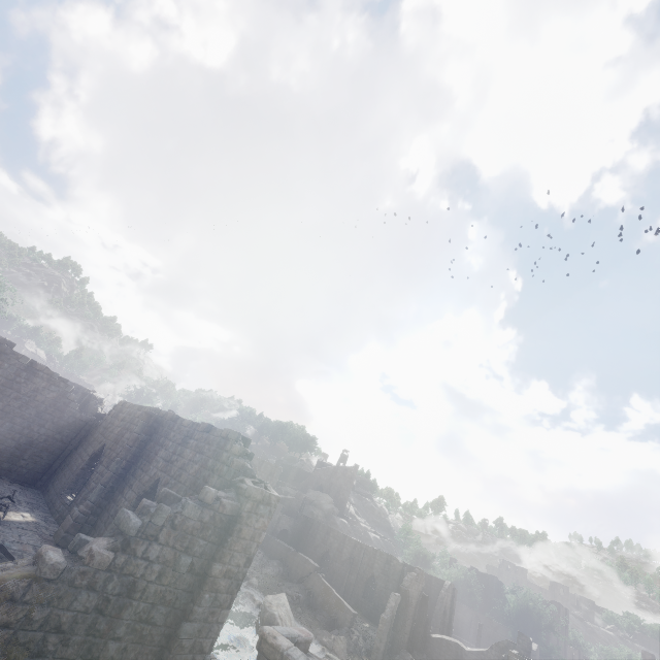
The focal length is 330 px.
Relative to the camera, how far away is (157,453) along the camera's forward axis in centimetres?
1596

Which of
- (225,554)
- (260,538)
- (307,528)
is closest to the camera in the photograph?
(225,554)

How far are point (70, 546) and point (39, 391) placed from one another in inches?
755

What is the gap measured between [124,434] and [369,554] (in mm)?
39383

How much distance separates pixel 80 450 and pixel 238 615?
70.8 ft

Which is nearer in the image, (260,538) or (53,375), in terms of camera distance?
(260,538)

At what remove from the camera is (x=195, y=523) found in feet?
31.4

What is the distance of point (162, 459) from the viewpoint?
604 inches

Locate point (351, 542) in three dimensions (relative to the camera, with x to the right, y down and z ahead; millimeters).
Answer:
(3003, 30249, 46875)

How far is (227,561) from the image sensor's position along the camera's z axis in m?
9.88

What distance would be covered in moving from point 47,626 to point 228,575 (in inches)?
166

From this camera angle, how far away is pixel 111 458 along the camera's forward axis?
18391 mm

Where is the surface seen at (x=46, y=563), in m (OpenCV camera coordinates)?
(-6.16, 5.08, 7.18)

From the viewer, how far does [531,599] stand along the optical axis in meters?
57.5

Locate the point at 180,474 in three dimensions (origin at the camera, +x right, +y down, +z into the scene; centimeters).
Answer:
(-619, 602, 1372)

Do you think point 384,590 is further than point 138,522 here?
Yes

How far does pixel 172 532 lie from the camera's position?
911 cm

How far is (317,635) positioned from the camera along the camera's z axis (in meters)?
30.9

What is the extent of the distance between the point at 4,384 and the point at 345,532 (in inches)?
2836

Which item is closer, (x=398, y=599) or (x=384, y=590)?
(x=398, y=599)

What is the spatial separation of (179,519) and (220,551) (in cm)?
169

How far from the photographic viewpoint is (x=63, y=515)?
17.6m

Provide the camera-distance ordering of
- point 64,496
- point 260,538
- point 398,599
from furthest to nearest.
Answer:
point 398,599
point 64,496
point 260,538
